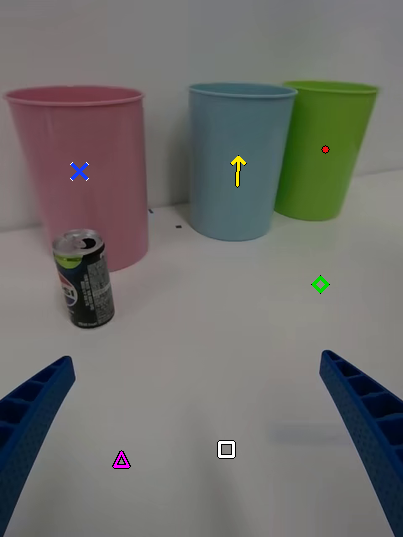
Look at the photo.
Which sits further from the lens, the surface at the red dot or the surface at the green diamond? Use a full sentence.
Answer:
Between the surface at the green diamond and the surface at the red dot, the greater distance from the camera belongs to the surface at the red dot.
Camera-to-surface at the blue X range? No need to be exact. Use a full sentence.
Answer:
The distance between the lens and the surface at the blue X is 0.39 metres.
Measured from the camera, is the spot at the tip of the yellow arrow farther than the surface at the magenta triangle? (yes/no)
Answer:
yes
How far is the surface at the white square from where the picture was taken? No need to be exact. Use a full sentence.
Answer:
The surface at the white square has a depth from the camera of 0.26 metres.
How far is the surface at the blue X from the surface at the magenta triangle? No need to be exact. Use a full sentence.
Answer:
The vector from the surface at the blue X to the surface at the magenta triangle has a length of 0.31 metres.
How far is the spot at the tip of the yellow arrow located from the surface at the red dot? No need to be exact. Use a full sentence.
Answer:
From the spot at the tip of the yellow arrow to the surface at the red dot it is 0.18 metres.
